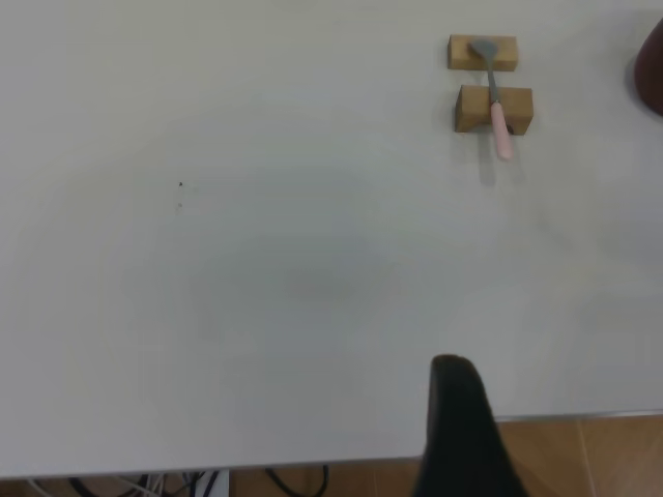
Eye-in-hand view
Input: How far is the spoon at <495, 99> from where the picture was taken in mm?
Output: 540 millimeters
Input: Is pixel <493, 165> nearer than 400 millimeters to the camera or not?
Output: no
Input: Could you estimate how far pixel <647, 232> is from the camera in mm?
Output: 522 millimeters
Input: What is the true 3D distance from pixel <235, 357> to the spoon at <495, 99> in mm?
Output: 303 millimeters
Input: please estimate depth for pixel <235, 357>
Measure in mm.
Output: 477 millimeters
